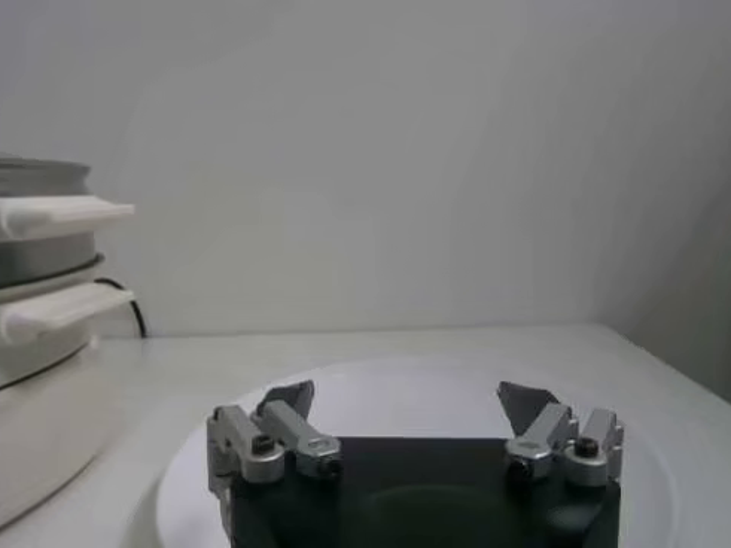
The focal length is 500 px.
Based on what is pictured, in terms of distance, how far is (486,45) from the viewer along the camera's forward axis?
1.932 ft

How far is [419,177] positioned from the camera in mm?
620

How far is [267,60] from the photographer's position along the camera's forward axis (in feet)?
1.973

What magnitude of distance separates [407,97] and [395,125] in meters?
0.036

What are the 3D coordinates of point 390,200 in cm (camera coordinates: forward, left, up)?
(62.6, -3.3, 9.3)

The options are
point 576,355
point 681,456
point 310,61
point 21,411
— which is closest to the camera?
point 21,411

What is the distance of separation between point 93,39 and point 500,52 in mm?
493

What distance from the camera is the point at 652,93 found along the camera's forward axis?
0.599 m

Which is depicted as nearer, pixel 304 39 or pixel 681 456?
pixel 681 456

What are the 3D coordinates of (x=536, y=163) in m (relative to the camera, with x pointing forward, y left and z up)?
(0.615, -0.217, 0.140)

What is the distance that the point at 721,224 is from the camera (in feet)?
2.071

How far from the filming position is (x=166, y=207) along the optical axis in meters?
0.634

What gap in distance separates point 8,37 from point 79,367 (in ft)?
1.629

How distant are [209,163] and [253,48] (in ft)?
0.486

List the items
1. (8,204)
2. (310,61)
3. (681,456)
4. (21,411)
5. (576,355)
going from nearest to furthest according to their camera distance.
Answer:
1. (8,204)
2. (21,411)
3. (681,456)
4. (576,355)
5. (310,61)

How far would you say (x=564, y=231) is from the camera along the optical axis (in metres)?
0.632

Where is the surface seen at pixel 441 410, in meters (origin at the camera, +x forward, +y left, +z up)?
(0.418, -0.065, -0.116)

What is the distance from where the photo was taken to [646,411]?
0.407 metres

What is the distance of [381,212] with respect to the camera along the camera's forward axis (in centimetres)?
62.9

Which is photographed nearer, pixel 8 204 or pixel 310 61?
pixel 8 204

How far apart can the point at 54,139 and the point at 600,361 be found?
704mm

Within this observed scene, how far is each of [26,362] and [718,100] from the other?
76.3 cm

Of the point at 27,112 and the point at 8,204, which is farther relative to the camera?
the point at 27,112
